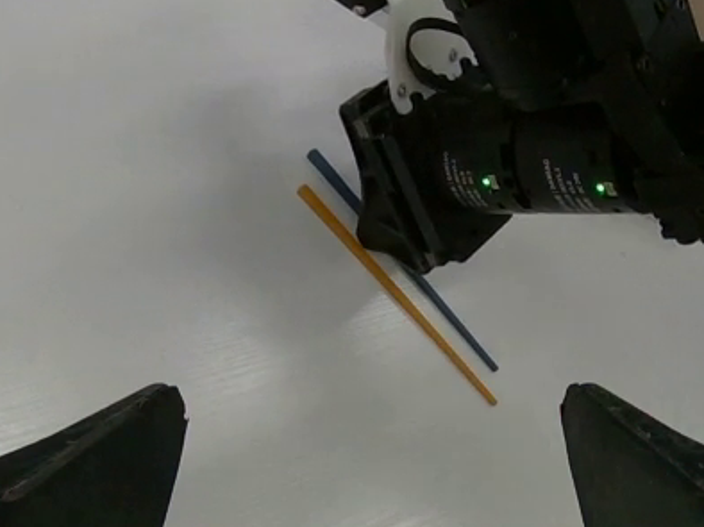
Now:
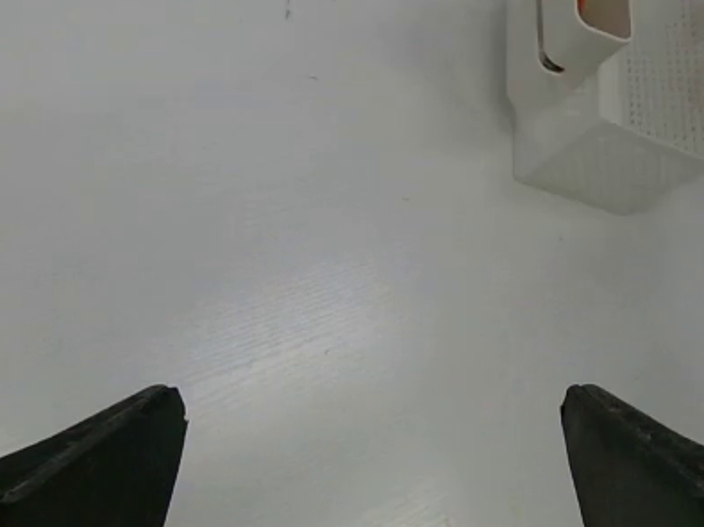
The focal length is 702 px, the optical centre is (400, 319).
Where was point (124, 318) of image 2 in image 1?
[180, 303]
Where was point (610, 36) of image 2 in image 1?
hidden
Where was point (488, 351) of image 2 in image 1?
[541, 364]
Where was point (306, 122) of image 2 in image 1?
hidden
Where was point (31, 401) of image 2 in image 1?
[83, 379]
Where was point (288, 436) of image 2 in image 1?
[334, 436]
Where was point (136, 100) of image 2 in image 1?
[208, 83]
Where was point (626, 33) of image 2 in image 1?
out of view
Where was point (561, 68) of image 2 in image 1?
hidden
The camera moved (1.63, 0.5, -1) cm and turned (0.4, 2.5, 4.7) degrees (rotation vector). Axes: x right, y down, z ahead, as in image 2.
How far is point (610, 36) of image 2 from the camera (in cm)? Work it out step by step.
Same point in image 1: hidden, so can't triangulate
Estimated depth ≈ 44.6 cm
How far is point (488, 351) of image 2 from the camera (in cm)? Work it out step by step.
Same point in image 1: (541, 364)
Lens distortion: small
With the camera's turn undone = (541, 364) rotated by (-0.4, -2.5, -4.7) degrees = (513, 358)
Shift in x = 513 - 488 = 25 px
Pixels from centre = 513 - 400 = 113 px
Depth = (focal length × move right - pixels from centre × move ahead) / shift = (702 × 1.63 - 113 × (-1)) / 25 = (1144.26 - (-113)) / 25 = 1257.26 / 25 = 50.3 cm
